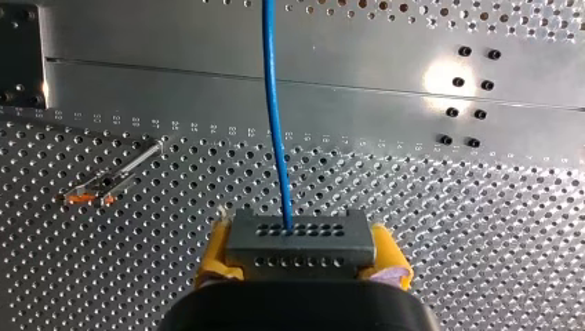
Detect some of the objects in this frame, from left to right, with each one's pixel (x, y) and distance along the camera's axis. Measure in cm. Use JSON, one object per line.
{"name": "black screw", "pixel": [4, 97], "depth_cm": 42.0}
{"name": "black metal plate", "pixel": [21, 57], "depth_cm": 41.0}
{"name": "black screw", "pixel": [25, 14], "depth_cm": 39.8}
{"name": "metal tool with orange", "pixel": [105, 185], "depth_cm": 32.5}

